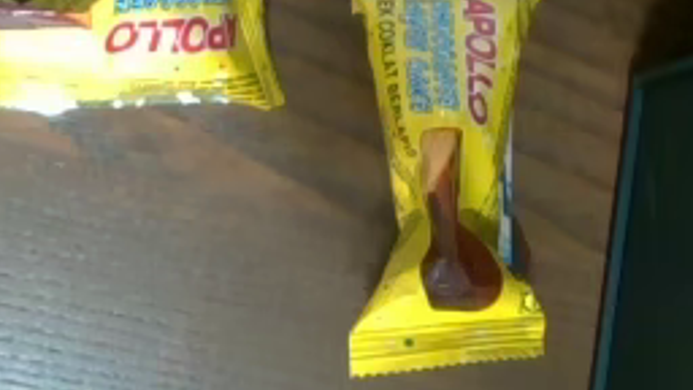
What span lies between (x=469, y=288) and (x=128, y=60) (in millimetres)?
100

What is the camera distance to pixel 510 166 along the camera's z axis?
0.26m

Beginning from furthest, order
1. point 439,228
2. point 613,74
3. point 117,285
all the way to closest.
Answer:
point 613,74 → point 117,285 → point 439,228

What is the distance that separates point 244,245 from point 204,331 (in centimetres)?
2.6

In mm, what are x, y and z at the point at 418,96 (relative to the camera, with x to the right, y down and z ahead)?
(19, -26, 227)

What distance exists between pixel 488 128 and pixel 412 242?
1.42 inches

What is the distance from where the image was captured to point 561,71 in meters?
0.26

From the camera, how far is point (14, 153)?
0.785 ft

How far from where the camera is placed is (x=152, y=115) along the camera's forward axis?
24.4cm

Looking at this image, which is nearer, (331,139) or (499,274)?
(499,274)

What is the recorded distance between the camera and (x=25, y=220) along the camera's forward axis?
9.43 inches

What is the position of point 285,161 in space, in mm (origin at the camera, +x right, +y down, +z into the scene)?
(-16, -10, 250)

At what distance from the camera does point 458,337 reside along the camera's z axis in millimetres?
227

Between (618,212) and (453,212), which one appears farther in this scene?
(618,212)

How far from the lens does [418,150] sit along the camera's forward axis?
0.23 meters

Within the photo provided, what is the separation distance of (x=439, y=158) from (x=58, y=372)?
0.381 feet

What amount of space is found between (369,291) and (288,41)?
7.4 cm

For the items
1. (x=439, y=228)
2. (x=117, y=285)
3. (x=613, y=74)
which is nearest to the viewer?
(x=439, y=228)

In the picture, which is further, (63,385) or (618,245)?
(618,245)

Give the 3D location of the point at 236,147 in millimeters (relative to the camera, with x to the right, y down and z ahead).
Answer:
(-30, -13, 248)

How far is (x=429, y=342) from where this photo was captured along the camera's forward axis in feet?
0.74

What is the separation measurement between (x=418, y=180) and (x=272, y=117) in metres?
0.05

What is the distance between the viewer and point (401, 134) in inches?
9.07
